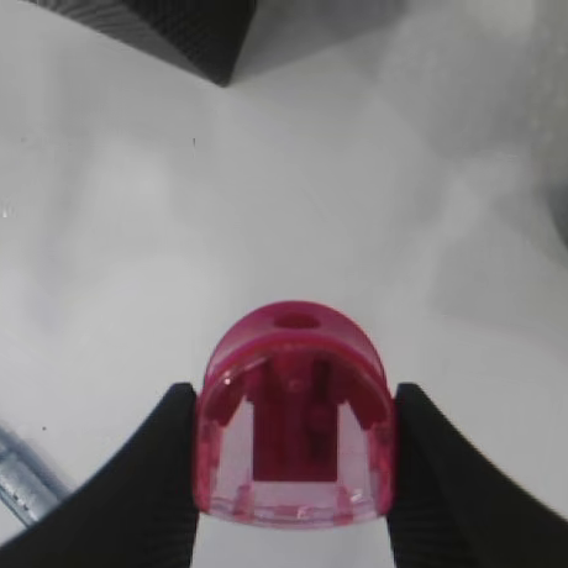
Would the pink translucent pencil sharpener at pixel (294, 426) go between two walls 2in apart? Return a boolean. true
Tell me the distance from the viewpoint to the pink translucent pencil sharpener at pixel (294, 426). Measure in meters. 0.107m
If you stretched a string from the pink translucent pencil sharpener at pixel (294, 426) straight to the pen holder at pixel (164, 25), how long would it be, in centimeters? 8.2cm
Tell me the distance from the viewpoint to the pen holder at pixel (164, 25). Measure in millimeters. 122mm
